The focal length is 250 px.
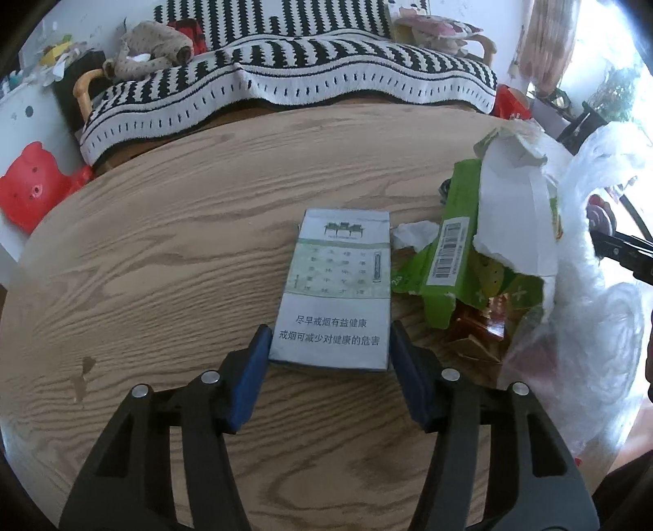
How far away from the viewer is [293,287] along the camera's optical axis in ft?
0.442

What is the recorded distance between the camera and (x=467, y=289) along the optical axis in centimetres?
10.9

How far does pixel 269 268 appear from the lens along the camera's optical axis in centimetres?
15.6

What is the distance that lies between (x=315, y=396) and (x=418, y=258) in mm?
97

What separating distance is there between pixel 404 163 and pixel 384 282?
150mm

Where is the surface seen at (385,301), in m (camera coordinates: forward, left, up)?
(0.126, -0.029, -0.019)

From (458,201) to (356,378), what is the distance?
11.9 cm

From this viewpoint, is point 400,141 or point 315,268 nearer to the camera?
point 315,268

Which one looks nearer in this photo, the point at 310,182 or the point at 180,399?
the point at 180,399

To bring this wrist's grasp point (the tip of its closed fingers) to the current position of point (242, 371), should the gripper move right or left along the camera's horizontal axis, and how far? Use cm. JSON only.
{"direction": "left", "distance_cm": 3.0}

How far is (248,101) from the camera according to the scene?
0.602 m

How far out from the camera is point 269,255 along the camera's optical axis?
6.38 inches

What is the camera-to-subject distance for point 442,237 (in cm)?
13.2

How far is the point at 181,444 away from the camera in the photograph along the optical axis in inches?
3.67

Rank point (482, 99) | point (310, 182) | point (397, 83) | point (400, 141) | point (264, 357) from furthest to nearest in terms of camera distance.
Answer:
point (482, 99)
point (397, 83)
point (400, 141)
point (310, 182)
point (264, 357)

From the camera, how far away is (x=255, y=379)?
8.8cm

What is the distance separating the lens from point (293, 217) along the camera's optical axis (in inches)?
7.13

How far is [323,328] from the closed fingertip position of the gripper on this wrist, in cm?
1.1

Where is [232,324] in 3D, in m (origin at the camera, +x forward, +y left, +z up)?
(0.135, 0.055, -0.034)

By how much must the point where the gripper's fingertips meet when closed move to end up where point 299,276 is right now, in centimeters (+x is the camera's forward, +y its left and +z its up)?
(0.8, 1.5, 2.8)

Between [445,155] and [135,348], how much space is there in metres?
0.333

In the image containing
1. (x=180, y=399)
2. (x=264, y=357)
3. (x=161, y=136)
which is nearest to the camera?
(x=180, y=399)

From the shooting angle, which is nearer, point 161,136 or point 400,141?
point 400,141

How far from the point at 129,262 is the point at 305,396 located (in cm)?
17.0

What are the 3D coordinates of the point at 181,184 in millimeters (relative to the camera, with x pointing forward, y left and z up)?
(207, 143, 78)

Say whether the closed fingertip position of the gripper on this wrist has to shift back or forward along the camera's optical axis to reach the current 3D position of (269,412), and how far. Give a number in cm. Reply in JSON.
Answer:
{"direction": "back", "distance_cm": 2.2}
